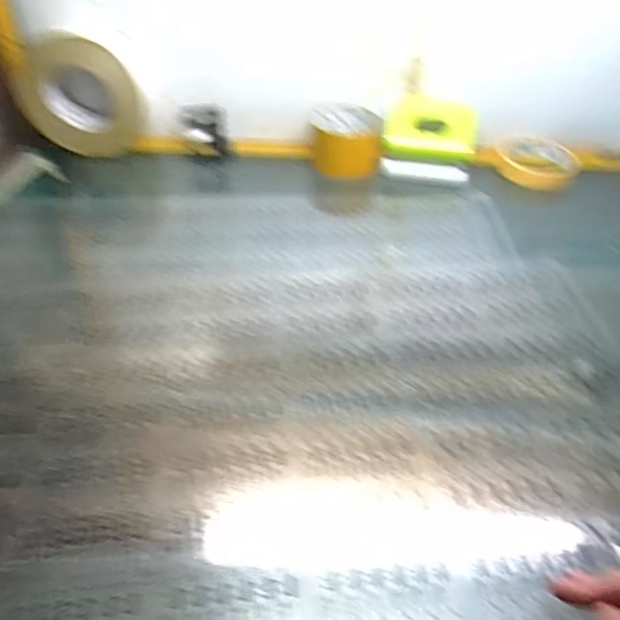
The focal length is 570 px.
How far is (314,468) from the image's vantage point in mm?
384

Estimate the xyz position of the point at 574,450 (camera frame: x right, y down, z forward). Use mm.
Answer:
(186, 99, 399)

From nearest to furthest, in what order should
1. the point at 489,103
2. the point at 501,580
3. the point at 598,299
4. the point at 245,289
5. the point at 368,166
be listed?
the point at 501,580
the point at 245,289
the point at 368,166
the point at 598,299
the point at 489,103

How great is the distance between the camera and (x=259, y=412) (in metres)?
0.419

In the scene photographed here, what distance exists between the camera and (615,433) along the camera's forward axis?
23.11 inches

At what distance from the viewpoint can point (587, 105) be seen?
32.65 inches

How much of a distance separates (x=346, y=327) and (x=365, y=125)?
12.58 inches

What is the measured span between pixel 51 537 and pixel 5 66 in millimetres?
566

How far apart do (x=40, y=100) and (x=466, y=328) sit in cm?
56.0

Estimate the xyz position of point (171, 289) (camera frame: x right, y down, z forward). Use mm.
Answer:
(-127, -19, 521)

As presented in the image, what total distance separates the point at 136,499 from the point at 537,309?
0.368 m

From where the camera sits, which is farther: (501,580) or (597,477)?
(597,477)

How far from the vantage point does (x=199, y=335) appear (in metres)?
0.478

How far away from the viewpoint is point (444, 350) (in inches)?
18.60

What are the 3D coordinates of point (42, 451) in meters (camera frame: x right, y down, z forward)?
(-0.186, 0.098, 0.394)

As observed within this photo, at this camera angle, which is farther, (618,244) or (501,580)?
(618,244)

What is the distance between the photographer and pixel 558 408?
425 millimetres

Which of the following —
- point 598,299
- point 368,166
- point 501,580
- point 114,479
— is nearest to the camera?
point 501,580

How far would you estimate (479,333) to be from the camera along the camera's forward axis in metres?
0.487

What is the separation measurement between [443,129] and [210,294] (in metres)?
0.359

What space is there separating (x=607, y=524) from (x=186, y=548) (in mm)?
264

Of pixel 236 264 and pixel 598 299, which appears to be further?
pixel 598 299

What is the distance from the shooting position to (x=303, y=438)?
40.2 cm
